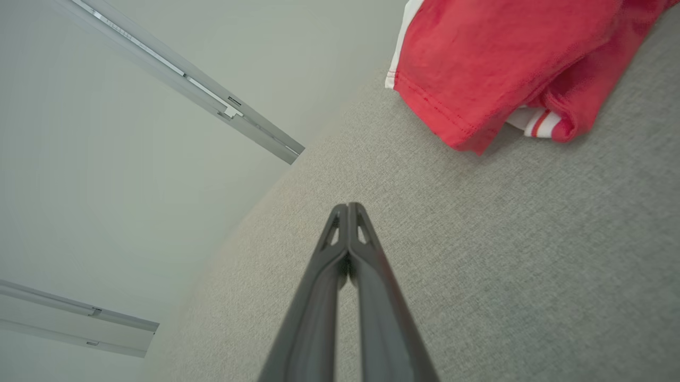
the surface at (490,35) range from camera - 15.4 cm.
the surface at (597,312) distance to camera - 10.5 cm.
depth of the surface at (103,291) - 79.0 cm.
